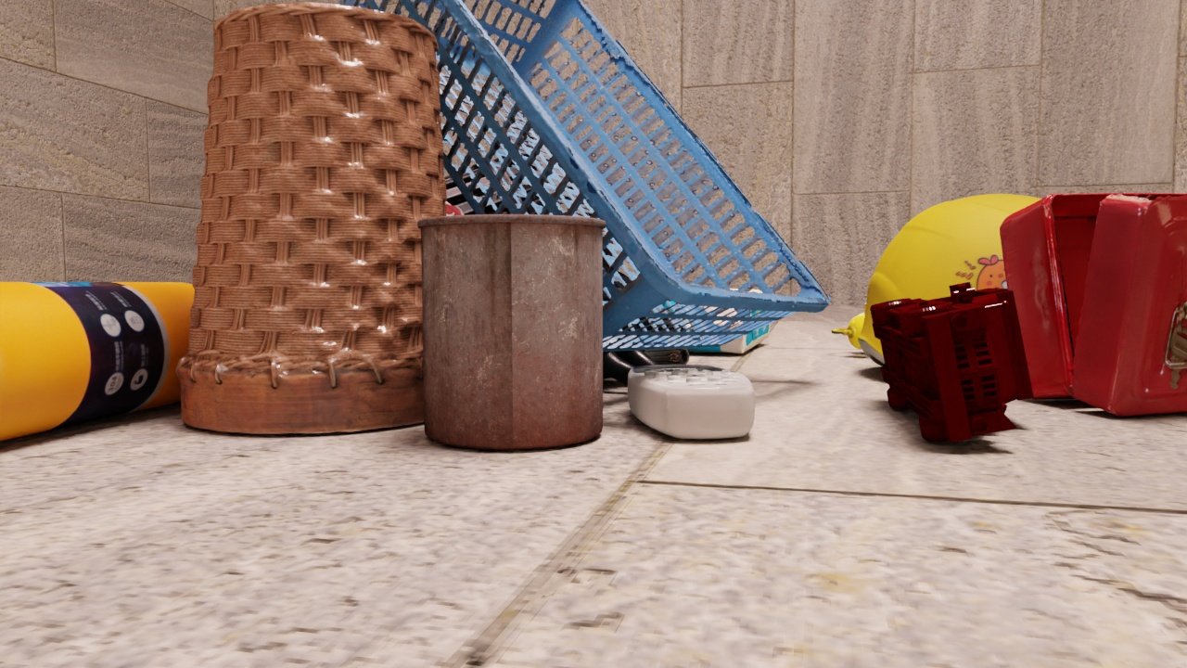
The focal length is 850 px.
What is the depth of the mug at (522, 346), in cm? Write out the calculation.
Edge pixels: (510, 214), (510, 450)
Real span ≈ 11.9 cm
Span in pixels = 450 − 214 = 236 px
Depth = focal length × real span ÷ span in pixels = 850 × 11.9 ÷ 236 = 42.9 cm
